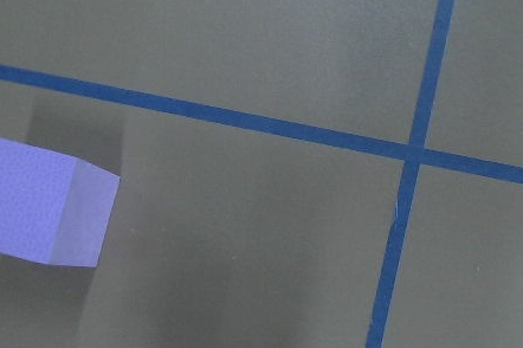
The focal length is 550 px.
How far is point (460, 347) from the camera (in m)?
0.339
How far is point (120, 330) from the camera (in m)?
0.349
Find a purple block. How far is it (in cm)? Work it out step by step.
Position in the image: (31, 204)
Edge pixels: (19, 257), (47, 150)
Size in the image = √((47 - 19)² + (257 - 150)²) = 111 px
Real size ≈ 6.0 cm
Depth = focal length × real size / size in the image = 550 × 6.0 / 111 = 29.7 cm
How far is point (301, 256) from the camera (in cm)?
34.6
